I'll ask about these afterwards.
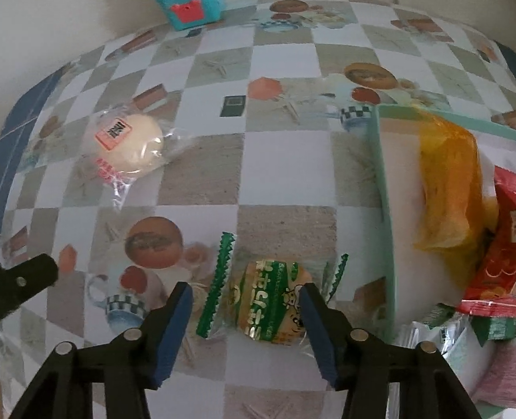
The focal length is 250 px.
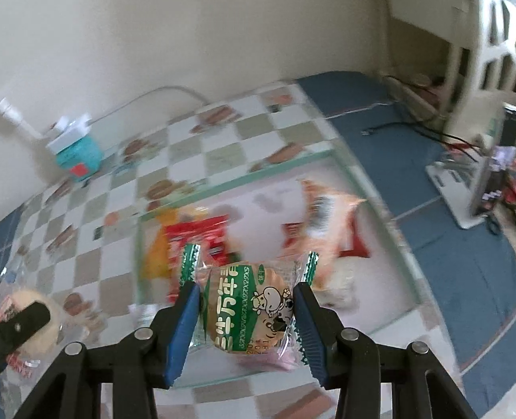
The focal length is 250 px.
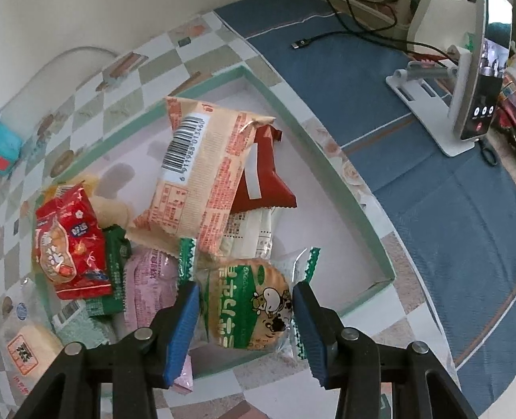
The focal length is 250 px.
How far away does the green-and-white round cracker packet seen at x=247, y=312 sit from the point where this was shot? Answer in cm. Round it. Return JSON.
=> {"result_cm": 11}
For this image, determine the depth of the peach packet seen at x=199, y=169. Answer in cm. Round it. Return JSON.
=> {"result_cm": 12}
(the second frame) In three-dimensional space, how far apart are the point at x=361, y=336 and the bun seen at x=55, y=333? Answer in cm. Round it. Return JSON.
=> {"result_cm": 19}
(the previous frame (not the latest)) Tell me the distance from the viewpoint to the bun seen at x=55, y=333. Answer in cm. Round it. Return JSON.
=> {"result_cm": 11}
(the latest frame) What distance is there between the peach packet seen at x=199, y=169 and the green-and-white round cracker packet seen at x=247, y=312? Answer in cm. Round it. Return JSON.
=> {"result_cm": 8}
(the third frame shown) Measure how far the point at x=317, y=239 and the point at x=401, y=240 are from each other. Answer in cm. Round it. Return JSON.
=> {"result_cm": 7}
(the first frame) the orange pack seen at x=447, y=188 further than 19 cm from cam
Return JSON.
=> {"result": false}
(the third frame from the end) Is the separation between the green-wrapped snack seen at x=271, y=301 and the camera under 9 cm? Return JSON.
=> {"result": false}
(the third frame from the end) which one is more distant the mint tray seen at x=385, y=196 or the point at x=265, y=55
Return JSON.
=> {"result": "point at x=265, y=55"}
